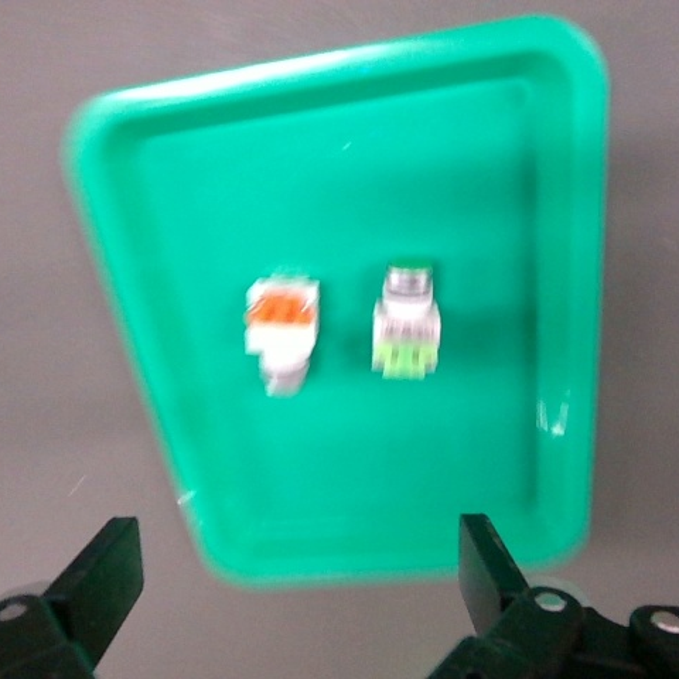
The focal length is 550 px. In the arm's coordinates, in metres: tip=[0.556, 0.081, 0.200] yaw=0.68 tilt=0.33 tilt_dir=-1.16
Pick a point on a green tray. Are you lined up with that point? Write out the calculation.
Green tray: at (450, 149)
Going straight down, the gripper lands at: (347, 323)
Gap right in the picture ≈ 0.056 m
Gap up in the picture ≈ 0.103 m
Picture right, in the arm's axes = (cos(yaw), sin(yaw)) = (cos(0.68), sin(0.68)) = (0.778, 0.629)
Picture up, in the arm's axes = (-sin(yaw), cos(yaw)) = (-0.629, 0.778)
Move = gap right * picture right + gap up * picture up = 0.056 * (0.778, 0.629) + 0.103 * (-0.629, 0.778) = (-0.021, 0.115) m
Goal = tip + move = (0.556, 0.081) + (-0.021, 0.115) = (0.535, 0.196) m
Distance to move = sqrt((-0.021)^2 + 0.115^2) = 0.117 m
Lined up (within 0.02 m)? 0.117 >= 0.02, so no
